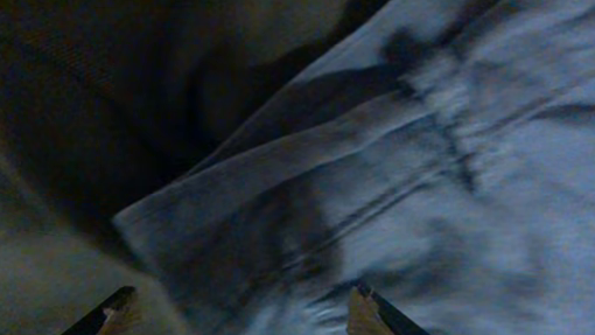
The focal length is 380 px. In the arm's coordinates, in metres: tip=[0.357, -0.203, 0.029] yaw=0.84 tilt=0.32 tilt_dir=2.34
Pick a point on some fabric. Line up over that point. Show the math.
Fabric: pixel (414, 179)
Going straight down, the gripper lands at: (240, 303)
Error right in the picture ≈ 0.049 m
Error up in the picture ≈ 0.033 m
Picture right, in the arm's axes = (cos(yaw), sin(yaw)) = (cos(0.84), sin(0.84)) = (0.667, 0.745)
Picture up, in the arm's axes = (-sin(yaw), cos(yaw)) = (-0.745, 0.667)
Move = error right × picture right + error up × picture up = 0.049 × (0.667, 0.745) + 0.033 × (-0.745, 0.667) = (0.008, 0.059) m
New position = tip + move = (0.357, -0.203) + (0.008, 0.059) = (0.365, -0.144) m
Length of the move = √(0.008² + 0.059²) = 0.060 m
Lined up before the move (within 0.02 m)? 0.060 ≥ 0.02, so no
